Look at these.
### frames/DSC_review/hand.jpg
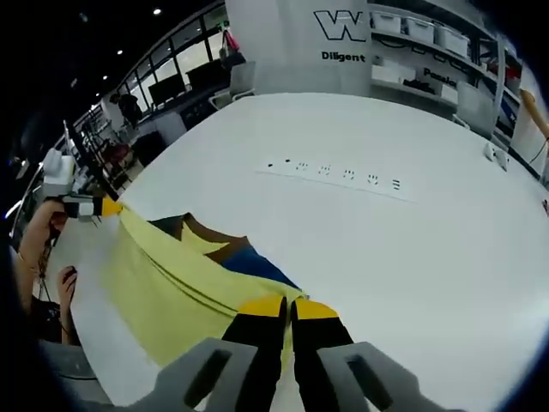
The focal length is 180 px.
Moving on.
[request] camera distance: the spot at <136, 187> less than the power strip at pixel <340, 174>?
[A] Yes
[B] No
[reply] B
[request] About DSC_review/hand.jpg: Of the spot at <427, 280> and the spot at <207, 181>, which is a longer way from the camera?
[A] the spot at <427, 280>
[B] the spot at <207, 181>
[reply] B
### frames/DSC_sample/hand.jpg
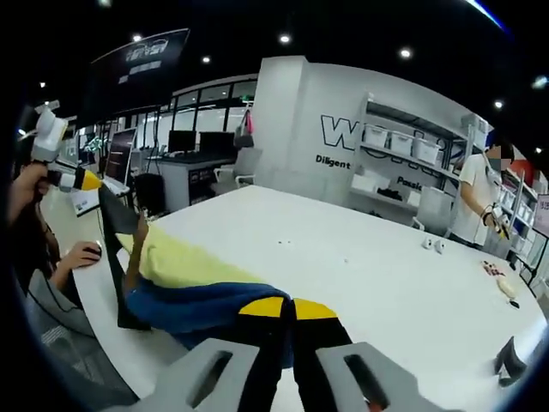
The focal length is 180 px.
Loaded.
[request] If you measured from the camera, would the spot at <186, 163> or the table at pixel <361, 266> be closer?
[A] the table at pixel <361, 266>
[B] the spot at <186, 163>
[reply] A
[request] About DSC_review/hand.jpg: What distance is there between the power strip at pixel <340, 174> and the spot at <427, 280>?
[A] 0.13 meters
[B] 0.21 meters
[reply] B
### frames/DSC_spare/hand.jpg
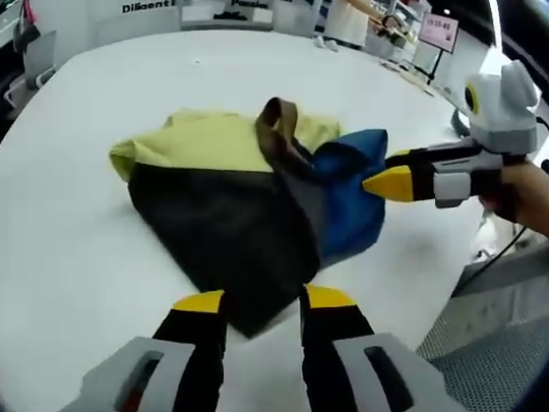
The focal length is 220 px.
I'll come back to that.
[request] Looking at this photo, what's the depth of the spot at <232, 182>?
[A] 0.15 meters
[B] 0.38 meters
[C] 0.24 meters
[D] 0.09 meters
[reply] A
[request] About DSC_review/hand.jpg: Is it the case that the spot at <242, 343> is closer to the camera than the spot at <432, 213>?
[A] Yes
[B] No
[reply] A
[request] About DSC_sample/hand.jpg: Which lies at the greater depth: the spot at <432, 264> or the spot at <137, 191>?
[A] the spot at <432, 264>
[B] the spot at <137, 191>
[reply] B
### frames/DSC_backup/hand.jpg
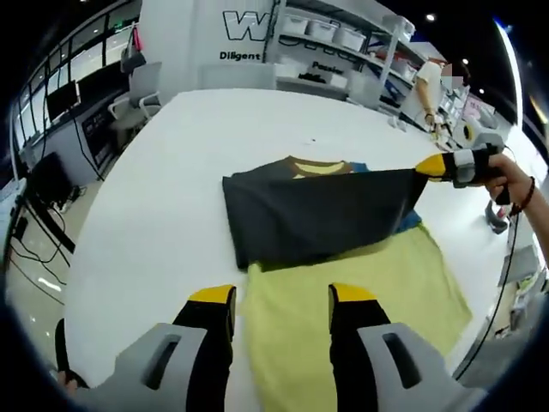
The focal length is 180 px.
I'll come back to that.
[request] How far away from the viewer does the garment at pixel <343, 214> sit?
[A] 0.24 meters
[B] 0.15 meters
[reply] A
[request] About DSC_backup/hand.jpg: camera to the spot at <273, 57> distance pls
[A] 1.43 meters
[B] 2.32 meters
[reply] A
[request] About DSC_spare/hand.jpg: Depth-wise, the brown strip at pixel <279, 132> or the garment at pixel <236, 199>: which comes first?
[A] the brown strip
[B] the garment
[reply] B
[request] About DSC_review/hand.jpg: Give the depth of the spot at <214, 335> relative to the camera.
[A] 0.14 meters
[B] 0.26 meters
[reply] A
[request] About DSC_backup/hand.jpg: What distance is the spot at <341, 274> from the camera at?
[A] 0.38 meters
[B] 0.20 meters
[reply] B
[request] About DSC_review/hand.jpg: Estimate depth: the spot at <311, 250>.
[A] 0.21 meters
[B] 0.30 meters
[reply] A
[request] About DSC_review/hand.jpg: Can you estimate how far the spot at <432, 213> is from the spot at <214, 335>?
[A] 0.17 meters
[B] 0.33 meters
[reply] B
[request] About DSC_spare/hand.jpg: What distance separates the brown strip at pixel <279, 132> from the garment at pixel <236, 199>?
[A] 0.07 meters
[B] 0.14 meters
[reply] A
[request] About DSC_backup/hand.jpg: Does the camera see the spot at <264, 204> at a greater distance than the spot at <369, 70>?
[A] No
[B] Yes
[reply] A
